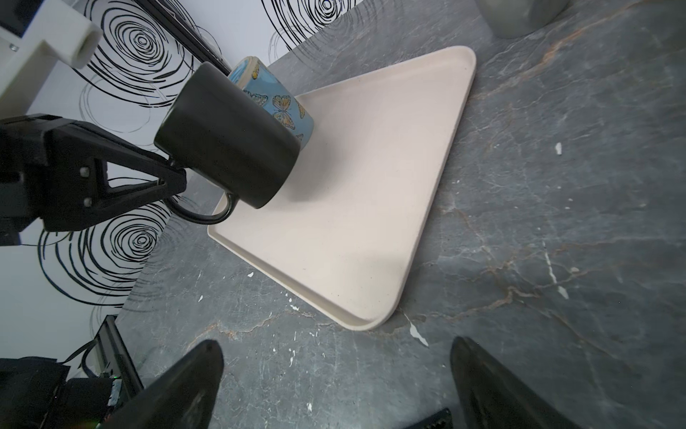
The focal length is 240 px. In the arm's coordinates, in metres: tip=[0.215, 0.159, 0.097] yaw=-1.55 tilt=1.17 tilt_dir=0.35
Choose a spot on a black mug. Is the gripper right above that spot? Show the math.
Black mug: pixel (226, 137)
Where the gripper would land: (418, 363)
Gap right in the image ~ -0.084 m
Gap up in the image ~ 0.149 m
Image right, in the arm's axes = (cos(yaw), sin(yaw)) = (cos(-1.55), sin(-1.55)) = (0.021, -1.000)
Image up, in the arm's axes = (-sin(yaw), cos(yaw)) = (1.000, 0.021)
Move = gap right * image right + gap up * image up = -0.084 * (0.021, -1.000) + 0.149 * (1.000, 0.021) = (0.147, 0.087) m
Target = tip + move = (0.215, 0.159) + (0.147, 0.087) = (0.362, 0.246) m
Length of the move = sqrt(0.147**2 + 0.087**2) = 0.171 m
Lined up (within 0.02 m)? 0.171 >= 0.02, so no
